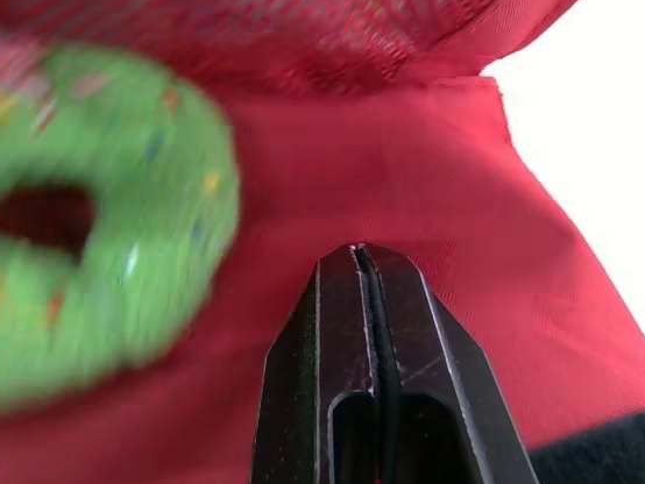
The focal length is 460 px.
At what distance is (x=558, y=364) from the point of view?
0.308 feet

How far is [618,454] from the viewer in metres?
0.081

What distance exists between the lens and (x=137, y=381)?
0.082m

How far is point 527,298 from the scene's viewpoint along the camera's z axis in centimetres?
10.3

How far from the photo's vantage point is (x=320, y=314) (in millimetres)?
68

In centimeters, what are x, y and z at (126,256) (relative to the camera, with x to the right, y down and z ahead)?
(-3.5, 0.3, 7.9)

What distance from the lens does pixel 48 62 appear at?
0.089 meters

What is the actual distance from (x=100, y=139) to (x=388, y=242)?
2.65 inches

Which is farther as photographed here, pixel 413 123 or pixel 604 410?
pixel 413 123

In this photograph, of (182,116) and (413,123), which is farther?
(413,123)

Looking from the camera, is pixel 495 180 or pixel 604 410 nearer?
pixel 604 410

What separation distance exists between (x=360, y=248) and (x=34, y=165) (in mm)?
63

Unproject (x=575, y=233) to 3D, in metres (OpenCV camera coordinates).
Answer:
(0.065, -0.002, 0.117)

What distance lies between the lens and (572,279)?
0.107 metres

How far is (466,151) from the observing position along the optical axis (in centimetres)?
13.4

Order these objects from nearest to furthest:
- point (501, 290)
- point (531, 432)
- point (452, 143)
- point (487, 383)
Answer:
point (487, 383), point (531, 432), point (501, 290), point (452, 143)

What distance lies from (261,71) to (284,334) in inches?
3.53

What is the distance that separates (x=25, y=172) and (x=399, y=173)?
0.292 ft

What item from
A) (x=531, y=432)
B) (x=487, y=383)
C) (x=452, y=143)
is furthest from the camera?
(x=452, y=143)

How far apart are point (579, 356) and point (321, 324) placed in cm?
6.3

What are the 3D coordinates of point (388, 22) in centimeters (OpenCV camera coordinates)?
(1.9, -6.5, 13.2)

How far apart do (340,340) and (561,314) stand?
6.4cm

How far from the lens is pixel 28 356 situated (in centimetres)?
7.1
